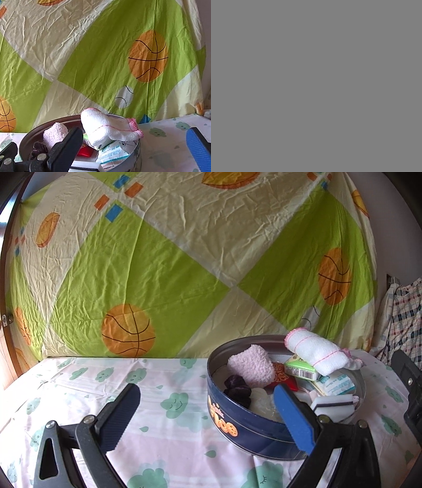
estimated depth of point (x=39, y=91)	38.9 cm
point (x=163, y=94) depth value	42.4 cm
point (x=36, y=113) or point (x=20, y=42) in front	point (x=20, y=42)
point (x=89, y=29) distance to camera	36.5 cm
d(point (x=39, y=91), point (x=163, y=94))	39.8 cm
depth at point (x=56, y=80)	39.1 cm
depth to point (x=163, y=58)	40.6 cm
